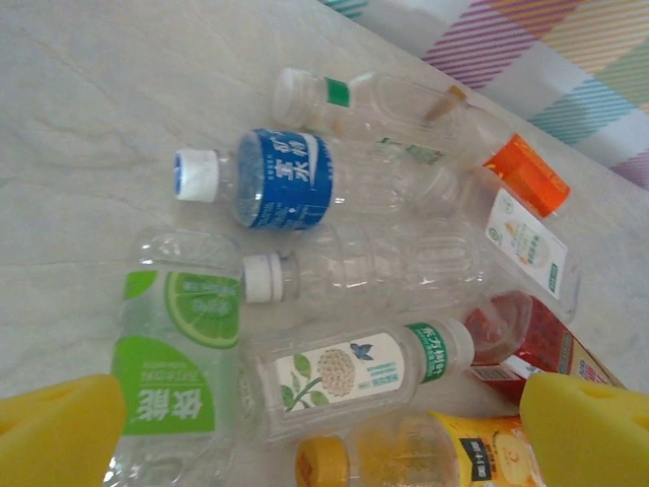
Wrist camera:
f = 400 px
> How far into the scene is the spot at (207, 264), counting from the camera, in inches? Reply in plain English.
The camera sees the spot at (207, 264) at a depth of 7.8 in.
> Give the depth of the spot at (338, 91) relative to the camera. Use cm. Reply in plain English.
In camera coordinates, the spot at (338, 91) has a depth of 29.2 cm.
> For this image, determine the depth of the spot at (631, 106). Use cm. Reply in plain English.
The spot at (631, 106) lies at roughly 47.7 cm from the camera.
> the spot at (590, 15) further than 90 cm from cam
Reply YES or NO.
NO
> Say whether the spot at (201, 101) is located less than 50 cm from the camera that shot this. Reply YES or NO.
YES
